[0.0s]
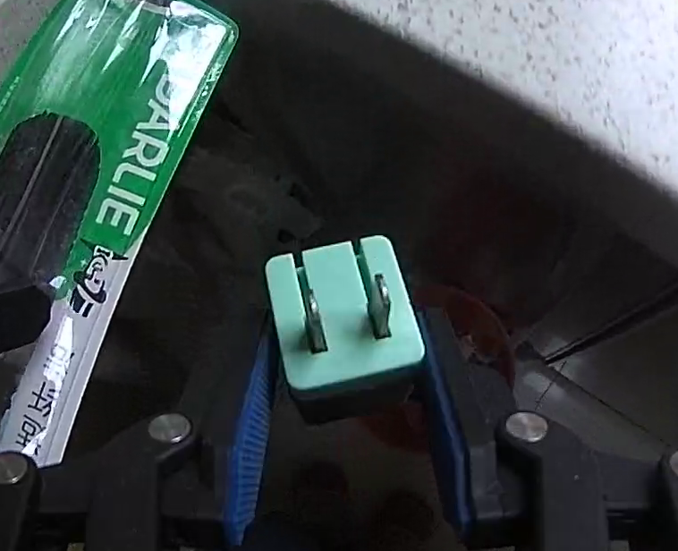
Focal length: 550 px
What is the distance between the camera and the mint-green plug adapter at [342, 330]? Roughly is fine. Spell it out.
Four inches.
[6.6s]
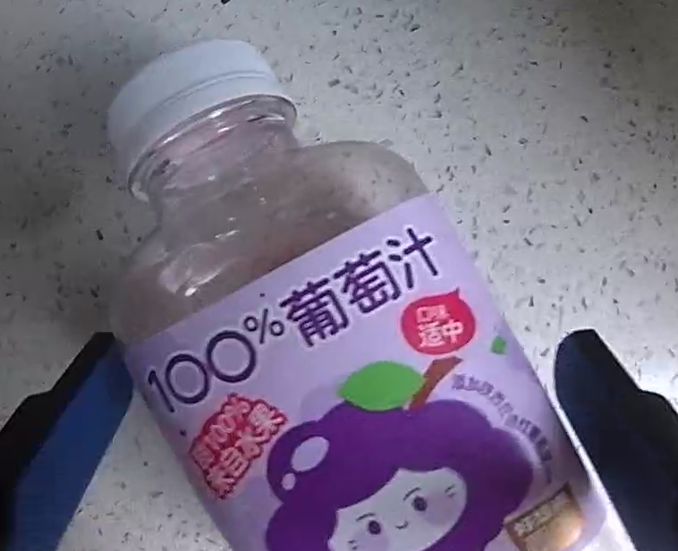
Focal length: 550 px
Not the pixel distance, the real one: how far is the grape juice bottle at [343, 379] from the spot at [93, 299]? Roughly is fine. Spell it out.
Five inches.
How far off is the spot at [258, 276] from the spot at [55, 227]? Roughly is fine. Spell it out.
Five inches.
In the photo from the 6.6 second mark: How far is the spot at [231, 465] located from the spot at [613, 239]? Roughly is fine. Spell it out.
Six inches.
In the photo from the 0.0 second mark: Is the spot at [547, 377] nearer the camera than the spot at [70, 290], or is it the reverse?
The spot at [70, 290].
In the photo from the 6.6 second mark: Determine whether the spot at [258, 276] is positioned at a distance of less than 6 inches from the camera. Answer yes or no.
Yes.
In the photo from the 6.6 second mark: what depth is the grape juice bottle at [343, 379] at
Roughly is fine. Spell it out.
Four inches.
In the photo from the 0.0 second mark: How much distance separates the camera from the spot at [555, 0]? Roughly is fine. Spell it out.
Six inches.
